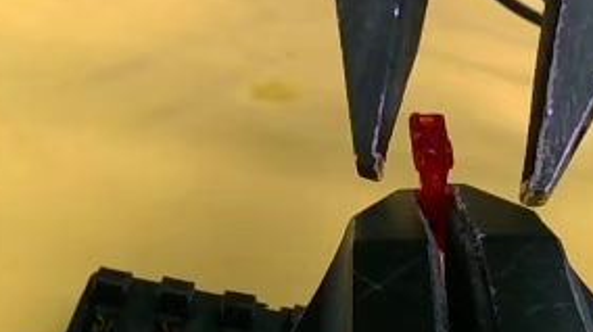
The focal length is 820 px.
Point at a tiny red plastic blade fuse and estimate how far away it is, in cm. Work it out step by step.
Pixel: (433, 157)
Opposite edges: (427, 116), (444, 244)
Apparent span = sqrt((444 - 427)^2 + (244 - 116)^2) = 129 px
Physical span ≈ 1.5 cm
Distance = focal length * physical span / apparent span = 820 * 1.5 / 129 = 9.5 cm
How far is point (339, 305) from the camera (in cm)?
7.2
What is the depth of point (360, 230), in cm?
8.0
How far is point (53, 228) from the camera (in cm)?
23.8
